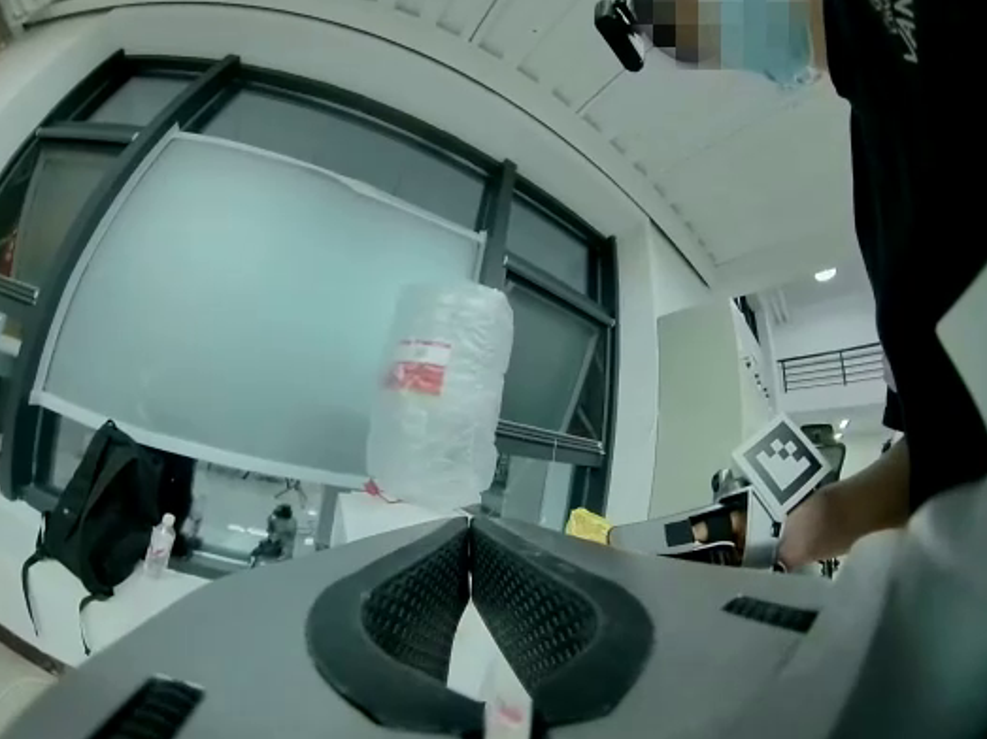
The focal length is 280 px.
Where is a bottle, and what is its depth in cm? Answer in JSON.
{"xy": [440, 394], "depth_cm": 52.0}
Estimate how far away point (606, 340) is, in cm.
179.9
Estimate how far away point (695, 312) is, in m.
1.36
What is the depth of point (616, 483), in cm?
151.6
